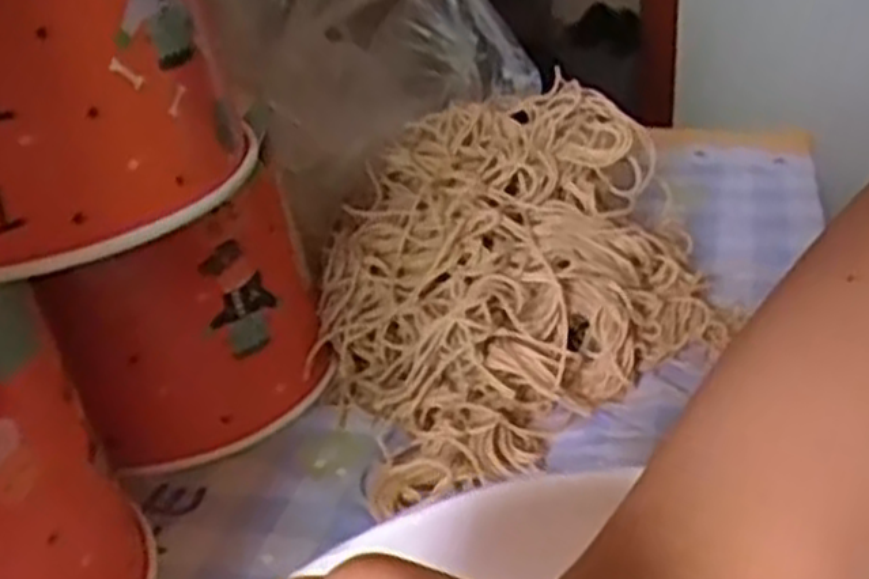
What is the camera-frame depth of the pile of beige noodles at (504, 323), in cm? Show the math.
Opposite edges: (369, 505), (740, 314)
Physical size across the line of sight ≈ 19.7 cm
Size in the image = √((740 - 369)² + (505 - 314)²) = 417 px
Focal length ≈ 1040 px
Depth = focal length · physical size / size in the image = 1040 · 19.7 / 417 = 49.1 cm
